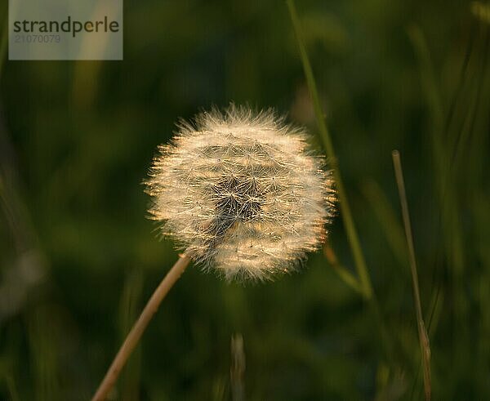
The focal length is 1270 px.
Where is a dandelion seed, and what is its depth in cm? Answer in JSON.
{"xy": [241, 193], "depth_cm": 28.9}
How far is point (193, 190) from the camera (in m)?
0.298
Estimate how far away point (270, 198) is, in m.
0.293
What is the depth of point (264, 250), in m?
0.292
